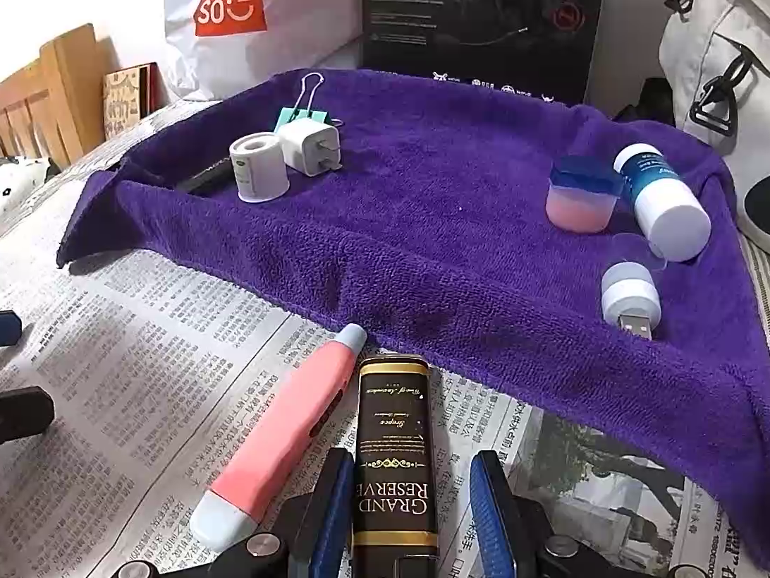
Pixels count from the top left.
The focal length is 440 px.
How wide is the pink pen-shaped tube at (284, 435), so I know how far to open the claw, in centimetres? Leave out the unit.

1.7

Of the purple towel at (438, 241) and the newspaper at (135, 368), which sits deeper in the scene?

purple towel

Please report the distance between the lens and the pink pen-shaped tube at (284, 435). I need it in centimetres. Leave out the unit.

12.2

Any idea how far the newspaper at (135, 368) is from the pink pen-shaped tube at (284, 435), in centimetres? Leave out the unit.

8.1

